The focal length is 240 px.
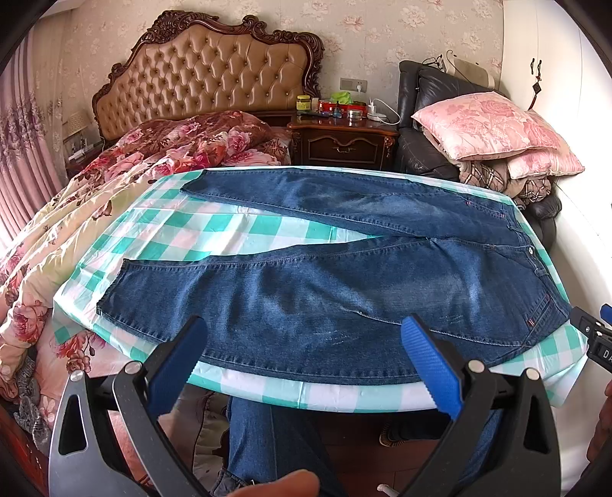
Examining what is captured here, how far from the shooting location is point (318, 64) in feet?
3.73

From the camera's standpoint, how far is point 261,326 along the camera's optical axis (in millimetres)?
317

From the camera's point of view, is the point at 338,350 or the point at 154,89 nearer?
the point at 338,350

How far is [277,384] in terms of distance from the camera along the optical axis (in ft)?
0.85

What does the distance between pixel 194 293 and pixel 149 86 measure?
1912 millimetres

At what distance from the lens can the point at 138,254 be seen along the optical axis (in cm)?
42.5

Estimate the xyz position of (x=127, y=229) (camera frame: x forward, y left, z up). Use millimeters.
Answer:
(491, 463, 60)

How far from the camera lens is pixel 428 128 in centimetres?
87.8

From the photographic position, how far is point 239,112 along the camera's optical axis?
1.26 meters

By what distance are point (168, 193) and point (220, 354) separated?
1.775 feet

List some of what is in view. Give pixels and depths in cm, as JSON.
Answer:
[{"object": "pants", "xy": [344, 291], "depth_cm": 34.9}, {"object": "counter", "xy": [237, 233], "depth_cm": 46.4}]

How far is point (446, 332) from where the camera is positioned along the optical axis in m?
0.28

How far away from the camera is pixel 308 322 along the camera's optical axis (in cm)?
31.2

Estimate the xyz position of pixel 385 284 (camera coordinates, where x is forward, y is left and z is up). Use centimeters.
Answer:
(35.7, -12.8, -5.1)

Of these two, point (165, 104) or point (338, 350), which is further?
point (165, 104)

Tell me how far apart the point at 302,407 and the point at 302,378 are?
0.04 m

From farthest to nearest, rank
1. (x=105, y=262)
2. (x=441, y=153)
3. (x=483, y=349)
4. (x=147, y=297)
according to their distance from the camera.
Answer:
(x=441, y=153)
(x=105, y=262)
(x=147, y=297)
(x=483, y=349)

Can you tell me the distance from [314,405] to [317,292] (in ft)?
0.55
